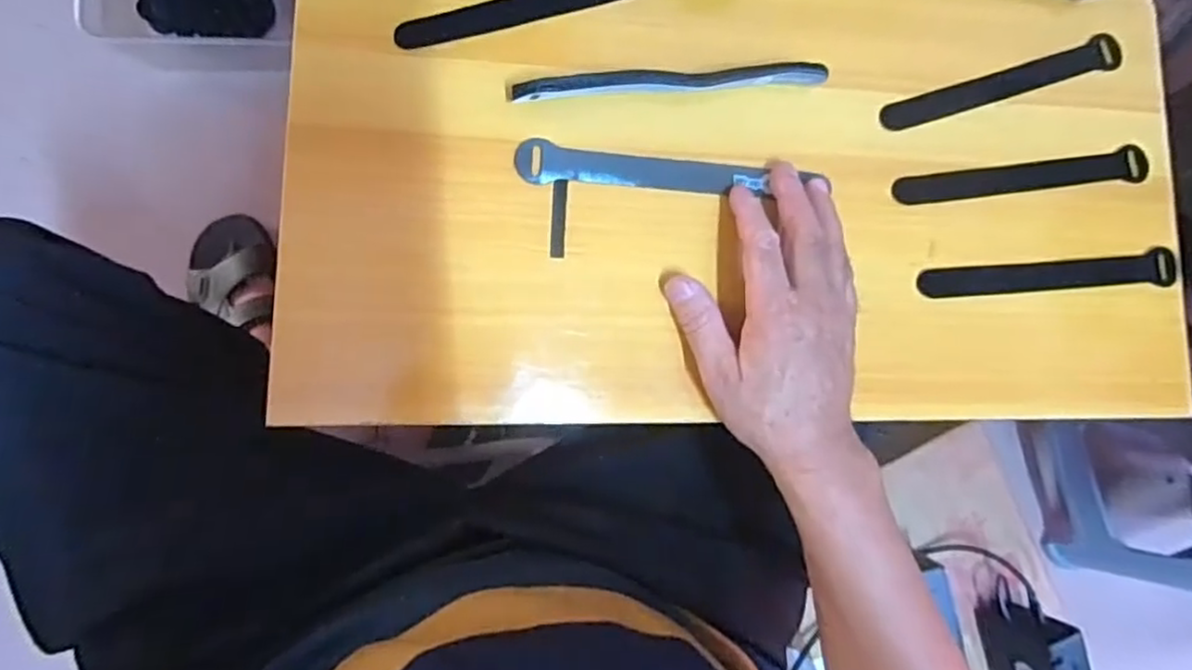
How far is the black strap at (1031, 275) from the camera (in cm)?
46.0
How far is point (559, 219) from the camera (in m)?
0.407
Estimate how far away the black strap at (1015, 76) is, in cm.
47.2
